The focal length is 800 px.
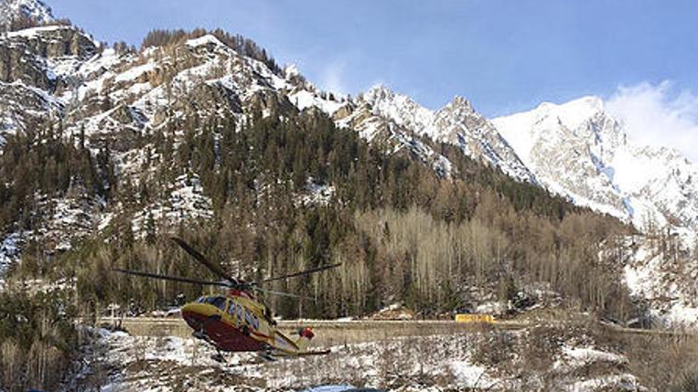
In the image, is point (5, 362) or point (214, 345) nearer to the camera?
point (214, 345)

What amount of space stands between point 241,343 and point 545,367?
52152mm

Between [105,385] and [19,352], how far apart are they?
28.5ft

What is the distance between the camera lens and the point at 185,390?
75496mm

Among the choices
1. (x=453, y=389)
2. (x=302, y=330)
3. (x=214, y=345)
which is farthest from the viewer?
(x=453, y=389)

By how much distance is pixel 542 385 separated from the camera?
2873 inches

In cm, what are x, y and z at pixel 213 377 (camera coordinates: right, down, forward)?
(-1355, 1825, 7984)

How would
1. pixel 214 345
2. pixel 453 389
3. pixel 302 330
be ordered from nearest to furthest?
1. pixel 214 345
2. pixel 302 330
3. pixel 453 389

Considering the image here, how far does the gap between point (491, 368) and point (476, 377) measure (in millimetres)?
2385

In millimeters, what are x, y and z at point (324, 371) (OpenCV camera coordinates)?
(-2472, 17645, 79856)

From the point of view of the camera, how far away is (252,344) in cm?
3307

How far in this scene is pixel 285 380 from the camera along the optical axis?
79416mm

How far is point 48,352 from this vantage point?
79.1m

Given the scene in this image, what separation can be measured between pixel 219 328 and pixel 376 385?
47874 mm

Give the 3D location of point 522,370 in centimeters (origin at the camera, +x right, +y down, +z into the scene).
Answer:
(1695, 1706, 7730)

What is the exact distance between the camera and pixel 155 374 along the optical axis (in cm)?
8012

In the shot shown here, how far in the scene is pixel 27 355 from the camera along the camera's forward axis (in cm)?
7718

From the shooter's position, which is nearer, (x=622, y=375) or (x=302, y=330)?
(x=302, y=330)

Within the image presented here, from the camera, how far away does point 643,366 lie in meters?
75.7

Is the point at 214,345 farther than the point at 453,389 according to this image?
No

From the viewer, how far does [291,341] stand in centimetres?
3751

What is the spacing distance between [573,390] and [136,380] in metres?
41.6

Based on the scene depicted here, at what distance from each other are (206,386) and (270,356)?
44.4m
